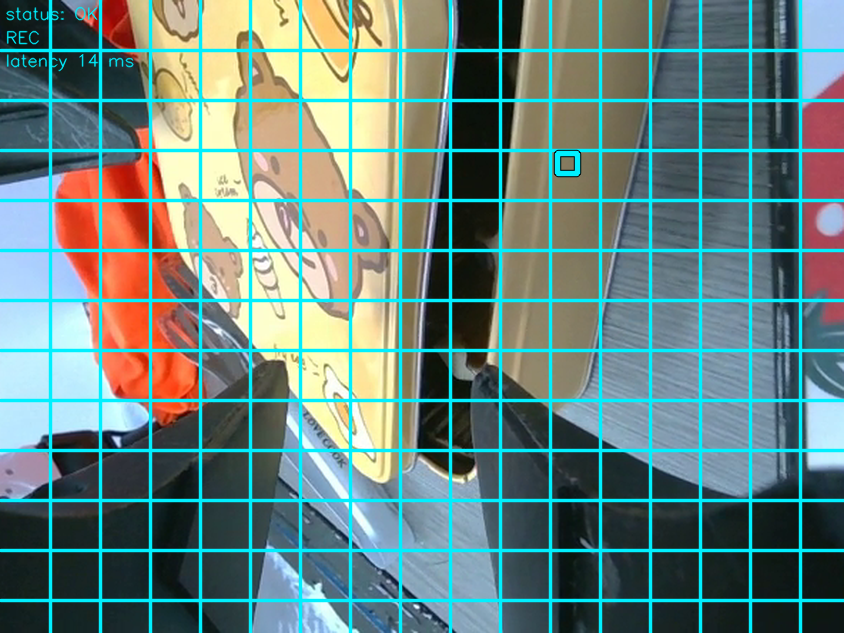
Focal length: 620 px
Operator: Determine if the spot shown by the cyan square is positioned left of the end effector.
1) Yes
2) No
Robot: 2
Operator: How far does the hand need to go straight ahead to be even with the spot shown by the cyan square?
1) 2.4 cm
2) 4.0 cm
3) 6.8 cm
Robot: 2
